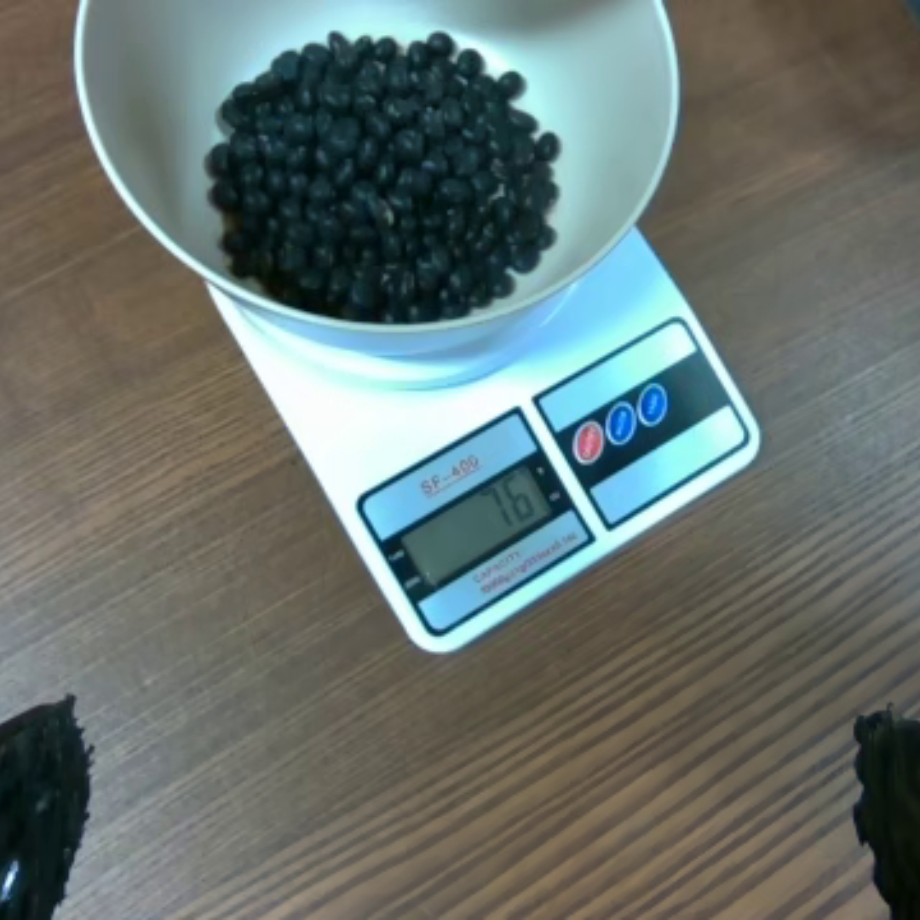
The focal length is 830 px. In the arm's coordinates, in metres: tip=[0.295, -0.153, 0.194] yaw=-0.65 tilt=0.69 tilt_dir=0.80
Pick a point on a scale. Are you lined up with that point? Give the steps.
Scale: at (502, 463)
Spot straight below the gripper: (428, 688)
Gap right in the picture: about 0.023 m
Gap up in the picture: about 0.078 m
Picture right, in the arm's axes = (cos(yaw), sin(yaw)) = (cos(-0.65), sin(-0.65)) = (0.796, -0.605)
Picture up, in the arm's axes = (-sin(yaw), cos(yaw)) = (0.605, 0.796)
Move = gap right * picture right + gap up * picture up = 0.023 * (0.796, -0.605) + 0.078 * (0.605, 0.796) = (0.065, 0.048) m
Goal = tip + move = (0.295, -0.153) + (0.065, 0.048) = (0.360, -0.105) m
Length of the move = sqrt(0.065^2 + 0.048^2) = 0.081 m
Lined up (within 0.02 m)? 0.081 >= 0.02, so no
